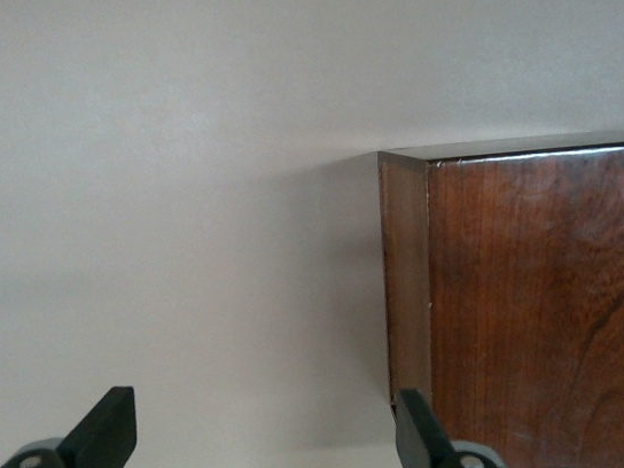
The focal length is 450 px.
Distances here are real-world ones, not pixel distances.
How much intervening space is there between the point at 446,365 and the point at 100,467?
0.995 feet

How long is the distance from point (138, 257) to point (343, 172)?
0.922 ft

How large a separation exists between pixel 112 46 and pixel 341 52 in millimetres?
265

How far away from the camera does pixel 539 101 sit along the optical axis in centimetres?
53.4

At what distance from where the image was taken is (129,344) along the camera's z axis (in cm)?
58.3

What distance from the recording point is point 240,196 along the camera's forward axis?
54.7cm

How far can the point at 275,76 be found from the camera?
20.47 inches

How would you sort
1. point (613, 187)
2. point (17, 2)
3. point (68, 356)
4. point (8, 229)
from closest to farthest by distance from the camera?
point (613, 187), point (17, 2), point (8, 229), point (68, 356)

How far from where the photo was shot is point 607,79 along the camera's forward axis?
1.743ft

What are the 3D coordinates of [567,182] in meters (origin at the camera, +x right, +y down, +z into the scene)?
(0.191, -0.038, 0.340)

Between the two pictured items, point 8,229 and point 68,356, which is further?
point 68,356

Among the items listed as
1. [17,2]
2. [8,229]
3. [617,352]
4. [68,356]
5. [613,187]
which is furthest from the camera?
[68,356]

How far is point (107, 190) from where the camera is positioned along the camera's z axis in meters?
0.54

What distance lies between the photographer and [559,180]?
339 millimetres

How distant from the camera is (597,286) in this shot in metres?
0.36

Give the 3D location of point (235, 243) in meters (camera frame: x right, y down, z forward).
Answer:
(-0.097, 0.012, 0.559)

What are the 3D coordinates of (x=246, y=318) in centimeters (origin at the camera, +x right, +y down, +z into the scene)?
(-8.7, 11.1, 58.0)

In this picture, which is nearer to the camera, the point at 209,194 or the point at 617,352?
the point at 617,352

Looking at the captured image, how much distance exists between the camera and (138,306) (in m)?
0.57

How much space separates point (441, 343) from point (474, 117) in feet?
0.98

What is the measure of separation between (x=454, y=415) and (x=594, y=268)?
163mm

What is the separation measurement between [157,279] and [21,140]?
235mm

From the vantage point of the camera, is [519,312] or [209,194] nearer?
[519,312]
